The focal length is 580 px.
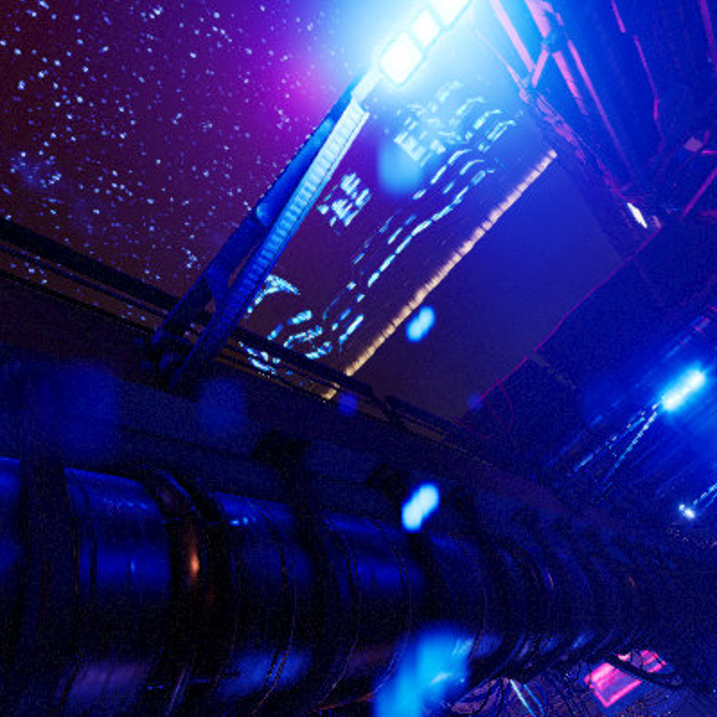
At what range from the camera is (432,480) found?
6.59 metres

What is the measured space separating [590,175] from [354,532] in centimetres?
5461

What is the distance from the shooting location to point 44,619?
2.63 metres

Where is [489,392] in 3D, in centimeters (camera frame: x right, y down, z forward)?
(446, 121, 1882)

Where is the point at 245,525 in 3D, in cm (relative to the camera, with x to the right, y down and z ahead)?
(-78, 121, 411)

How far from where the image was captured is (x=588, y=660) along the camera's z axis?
32.0 feet

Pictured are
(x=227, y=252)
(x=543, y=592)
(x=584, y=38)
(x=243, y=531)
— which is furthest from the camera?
(x=584, y=38)

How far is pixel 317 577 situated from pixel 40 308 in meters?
2.61

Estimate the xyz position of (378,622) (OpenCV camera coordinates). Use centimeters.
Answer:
(18, 222, 464)

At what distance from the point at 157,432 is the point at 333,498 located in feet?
7.56

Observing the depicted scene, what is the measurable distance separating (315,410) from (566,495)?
642 centimetres

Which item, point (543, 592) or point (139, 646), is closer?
point (139, 646)

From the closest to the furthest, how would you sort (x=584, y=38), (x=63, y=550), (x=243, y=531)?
1. (x=63, y=550)
2. (x=243, y=531)
3. (x=584, y=38)

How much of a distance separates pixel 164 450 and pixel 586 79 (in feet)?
28.9

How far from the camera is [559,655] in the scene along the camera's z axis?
7.40 m

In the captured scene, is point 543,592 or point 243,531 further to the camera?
point 543,592

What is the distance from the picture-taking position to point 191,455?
4761 millimetres

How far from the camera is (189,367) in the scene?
4166 mm

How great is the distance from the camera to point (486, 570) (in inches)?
247

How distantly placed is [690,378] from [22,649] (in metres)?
9.80

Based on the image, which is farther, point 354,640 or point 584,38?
point 584,38

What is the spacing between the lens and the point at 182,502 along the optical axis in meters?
3.75

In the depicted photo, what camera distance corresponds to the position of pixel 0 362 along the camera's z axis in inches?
139
